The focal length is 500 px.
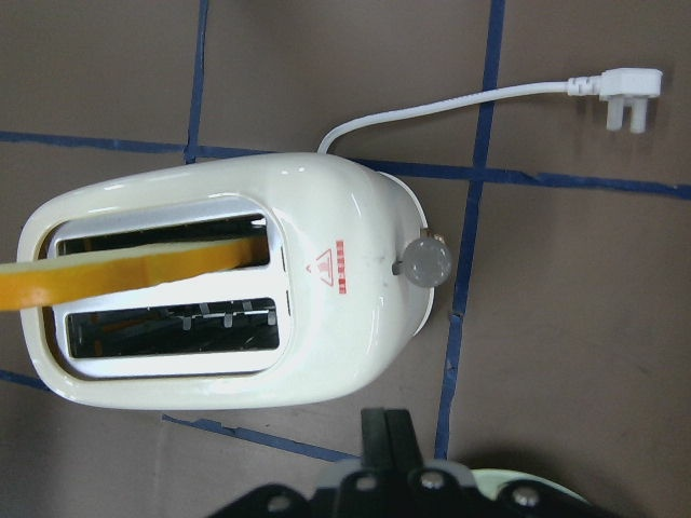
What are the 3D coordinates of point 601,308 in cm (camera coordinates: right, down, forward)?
(17.8, 3.4, 35.2)

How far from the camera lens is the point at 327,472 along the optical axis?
1.367 feet

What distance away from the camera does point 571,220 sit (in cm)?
35.5

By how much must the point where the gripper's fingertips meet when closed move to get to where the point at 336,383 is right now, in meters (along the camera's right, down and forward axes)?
(-0.017, 0.002, 0.081)

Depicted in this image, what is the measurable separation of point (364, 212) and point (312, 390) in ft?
0.295

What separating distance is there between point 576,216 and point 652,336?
0.318 ft

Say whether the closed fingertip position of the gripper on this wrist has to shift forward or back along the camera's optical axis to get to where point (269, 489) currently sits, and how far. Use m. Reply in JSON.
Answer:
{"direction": "back", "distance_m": 0.053}

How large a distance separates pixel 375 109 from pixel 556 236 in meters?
0.165

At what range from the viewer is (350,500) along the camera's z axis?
0.108 metres

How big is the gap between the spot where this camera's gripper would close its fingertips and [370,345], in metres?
0.077

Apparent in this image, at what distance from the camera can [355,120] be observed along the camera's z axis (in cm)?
39.0

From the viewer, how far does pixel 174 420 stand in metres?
0.456

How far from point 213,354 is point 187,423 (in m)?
0.228

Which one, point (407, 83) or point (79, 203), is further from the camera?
point (407, 83)

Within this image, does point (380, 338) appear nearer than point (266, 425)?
Yes

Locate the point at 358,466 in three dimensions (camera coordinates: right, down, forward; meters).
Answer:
(0.003, 0.055, 0.132)

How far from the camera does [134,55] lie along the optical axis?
446 mm

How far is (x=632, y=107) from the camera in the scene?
333mm

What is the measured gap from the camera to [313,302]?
238mm

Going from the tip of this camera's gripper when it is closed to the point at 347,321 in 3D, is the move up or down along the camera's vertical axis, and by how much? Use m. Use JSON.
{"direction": "up", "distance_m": 0.029}

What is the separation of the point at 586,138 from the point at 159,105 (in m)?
0.349

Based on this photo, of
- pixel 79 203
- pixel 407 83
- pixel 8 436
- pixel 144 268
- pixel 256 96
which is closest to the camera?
pixel 144 268

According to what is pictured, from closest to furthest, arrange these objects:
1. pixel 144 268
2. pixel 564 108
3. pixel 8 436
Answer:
1. pixel 144 268
2. pixel 564 108
3. pixel 8 436

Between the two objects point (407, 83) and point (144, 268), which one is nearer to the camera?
point (144, 268)

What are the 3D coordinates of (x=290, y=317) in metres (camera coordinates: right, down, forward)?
(-0.028, 0.029, 0.244)

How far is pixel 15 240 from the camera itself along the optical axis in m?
0.494

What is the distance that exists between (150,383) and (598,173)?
0.316 meters
